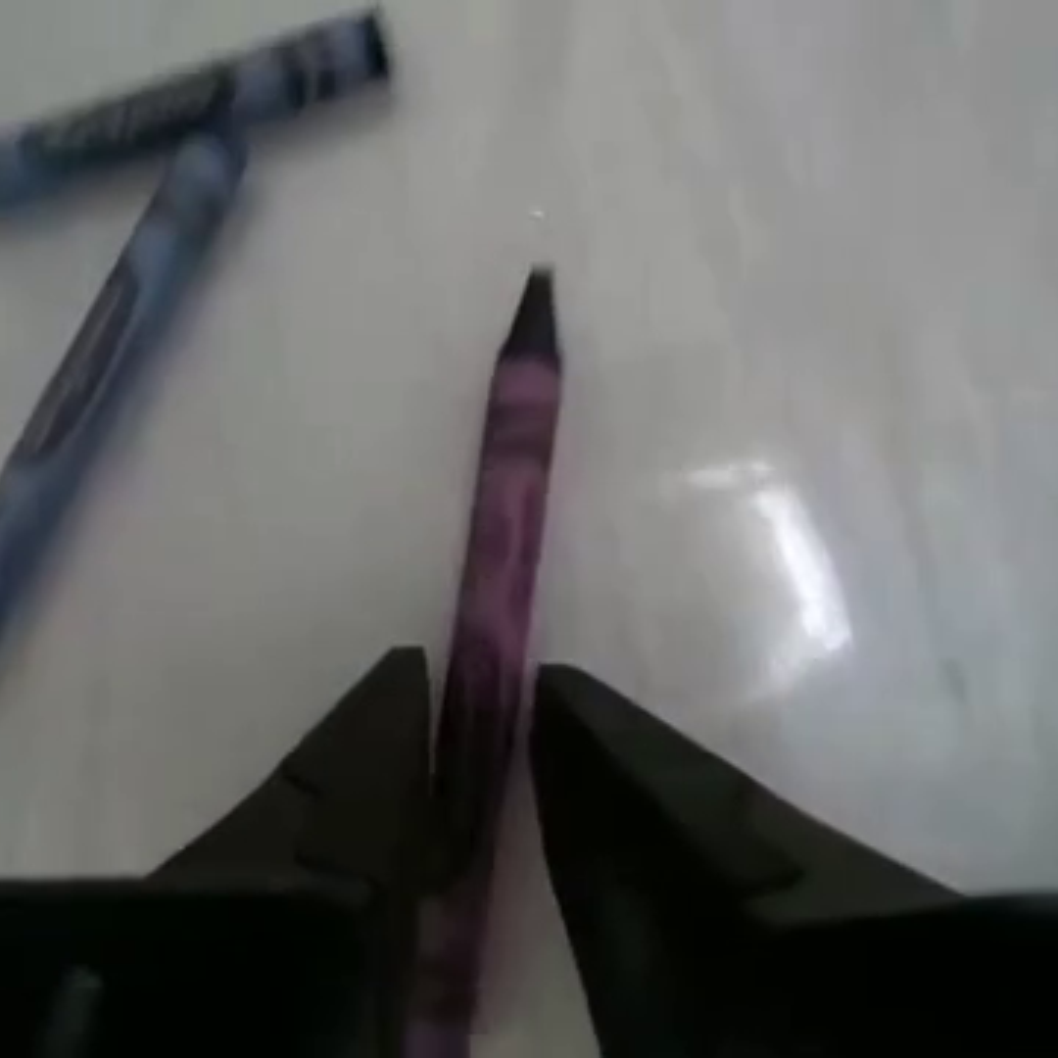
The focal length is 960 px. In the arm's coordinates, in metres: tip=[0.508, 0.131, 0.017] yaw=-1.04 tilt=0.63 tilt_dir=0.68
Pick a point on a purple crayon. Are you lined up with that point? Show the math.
Purple crayon: pixel (495, 501)
Going straight down, the gripper lands at: (500, 694)
Gap right in the picture ≈ 0.000 m
Gap up in the picture ≈ 0.016 m
Picture right, in the arm's axes = (cos(yaw), sin(yaw)) = (cos(-1.04), sin(-1.04)) = (0.506, -0.862)
Picture up, in the arm's axes = (-sin(yaw), cos(yaw)) = (0.862, 0.506)
Move = gap right * picture right + gap up * picture up = 0.000 * (0.506, -0.862) + 0.016 * (0.862, 0.506) = (0.014, 0.008) m
Goal = tip + move = (0.508, 0.131) + (0.014, 0.008) = (0.522, 0.139) m
Distance to move = sqrt(0.014^2 + 0.008^2) = 0.016 m
Lined up (within 0.02 m)? 0.016 < 0.02, so yes
